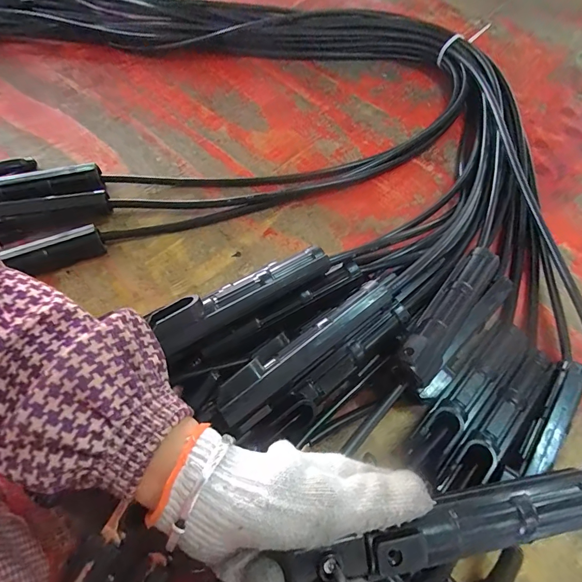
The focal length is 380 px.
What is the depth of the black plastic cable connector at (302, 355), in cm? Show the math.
Edge pixels: (219, 411), (382, 283)
Physical size ≈ 15.9 cm
Apparent size = √((382 − 219)² + (411 − 283)²) = 207 px
Distance = focal length × physical size / apparent size = 380 × 15.9 / 207 = 29.2 cm
